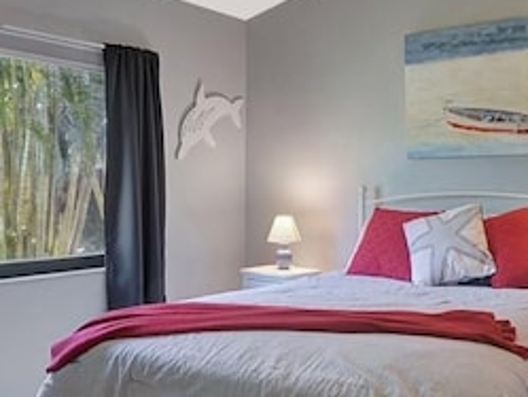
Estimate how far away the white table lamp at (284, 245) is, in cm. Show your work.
Opposite edges: (293, 216), (277, 269)
Physical span ~ 36.0 cm
Span in pixels = sqrt((293 - 277)**2 + (269 - 216)**2) = 55 px
Focal length ~ 650 px
Distance = focal length * physical span / span in pixels = 650 * 36.0 / 55 = 425.5 cm
